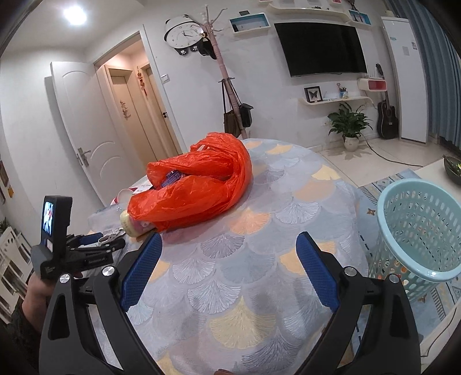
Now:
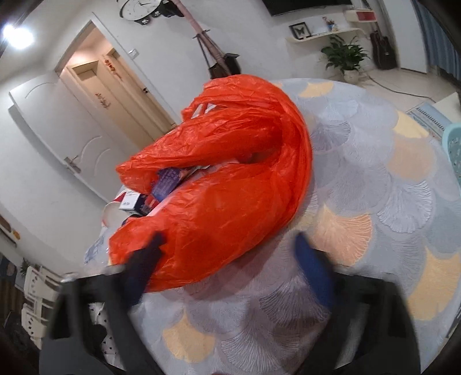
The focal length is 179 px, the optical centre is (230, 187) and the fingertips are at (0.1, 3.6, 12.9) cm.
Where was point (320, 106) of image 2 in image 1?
[274, 159]
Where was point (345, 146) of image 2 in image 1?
[273, 182]
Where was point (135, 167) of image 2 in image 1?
[161, 165]
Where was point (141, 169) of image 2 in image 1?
[164, 167]
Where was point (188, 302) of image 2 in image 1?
[162, 245]
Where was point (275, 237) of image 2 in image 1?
[217, 217]
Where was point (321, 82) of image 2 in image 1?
[285, 145]
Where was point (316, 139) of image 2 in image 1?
[260, 177]
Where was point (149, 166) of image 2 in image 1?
[168, 166]
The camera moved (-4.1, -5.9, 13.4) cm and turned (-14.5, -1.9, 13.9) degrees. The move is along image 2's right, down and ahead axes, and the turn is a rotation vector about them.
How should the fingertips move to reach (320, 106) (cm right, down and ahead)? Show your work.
Same point in image 1: (274, 159)
Lens distortion: too large to triangulate
Depth by eye ≈ 19.3 cm
Right of the camera ≈ 11.7 cm
Down from the camera ≈ -10.6 cm
From the fingertips = (right, down, depth) - fingertips = (11.7, -10.6, 19.3) - (0.1, 3.6, 12.9) = (11.6, -14.2, 6.4) cm
Between the fingers? no
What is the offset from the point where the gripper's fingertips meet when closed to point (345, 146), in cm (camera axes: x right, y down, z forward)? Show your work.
Same point in image 1: (273, 182)
Lens distortion: too large to triangulate
Depth by eye ≈ 14.4 cm
Right of the camera ≈ 11.1 cm
Down from the camera ≈ -3.9 cm
From the fingertips = (right, down, depth) - fingertips = (11.1, -3.9, 14.4) - (0.1, 3.6, 12.9) = (11.0, -7.5, 1.5) cm
Between the fingers? no
